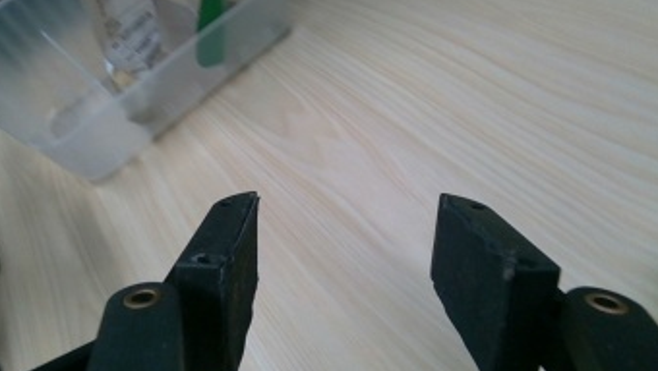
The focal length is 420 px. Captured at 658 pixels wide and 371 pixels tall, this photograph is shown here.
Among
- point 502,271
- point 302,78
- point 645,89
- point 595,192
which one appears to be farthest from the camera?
point 302,78

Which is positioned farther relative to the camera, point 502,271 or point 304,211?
point 304,211

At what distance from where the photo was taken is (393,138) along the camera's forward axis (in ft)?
0.878

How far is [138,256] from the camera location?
0.851 ft

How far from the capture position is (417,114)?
27.5 centimetres

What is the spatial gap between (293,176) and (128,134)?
128 mm

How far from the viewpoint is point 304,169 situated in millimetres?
270

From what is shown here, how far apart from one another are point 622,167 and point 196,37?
0.270 meters

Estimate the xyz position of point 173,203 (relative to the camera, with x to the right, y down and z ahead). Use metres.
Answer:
(-0.105, 0.012, 0.278)

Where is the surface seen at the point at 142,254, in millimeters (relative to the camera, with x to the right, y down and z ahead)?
(-118, 44, 259)

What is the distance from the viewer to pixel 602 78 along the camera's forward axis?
0.257 m

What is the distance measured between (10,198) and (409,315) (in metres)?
0.322

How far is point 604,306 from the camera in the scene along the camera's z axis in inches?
2.70

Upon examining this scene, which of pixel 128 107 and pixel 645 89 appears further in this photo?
pixel 128 107

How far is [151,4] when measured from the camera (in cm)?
31.4

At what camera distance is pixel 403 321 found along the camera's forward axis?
0.200m

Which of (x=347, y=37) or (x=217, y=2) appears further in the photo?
(x=347, y=37)

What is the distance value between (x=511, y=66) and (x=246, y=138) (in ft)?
0.601

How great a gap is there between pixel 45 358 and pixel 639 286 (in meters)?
0.306

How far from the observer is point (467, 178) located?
23.7 cm

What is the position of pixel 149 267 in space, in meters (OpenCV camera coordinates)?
(-0.110, 0.051, 0.252)

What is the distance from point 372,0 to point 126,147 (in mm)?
234

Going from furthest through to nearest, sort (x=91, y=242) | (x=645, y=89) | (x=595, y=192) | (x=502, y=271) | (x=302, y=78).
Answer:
(x=302, y=78) → (x=91, y=242) → (x=645, y=89) → (x=595, y=192) → (x=502, y=271)
